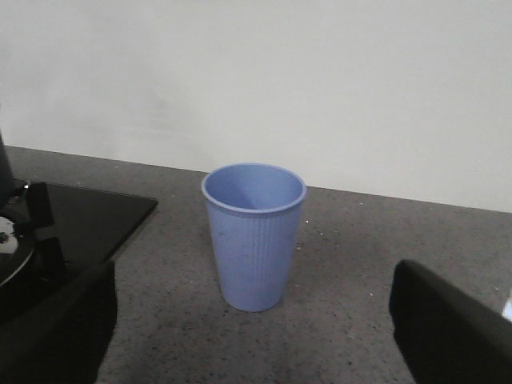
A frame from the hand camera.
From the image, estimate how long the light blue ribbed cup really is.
Around 4.9 inches

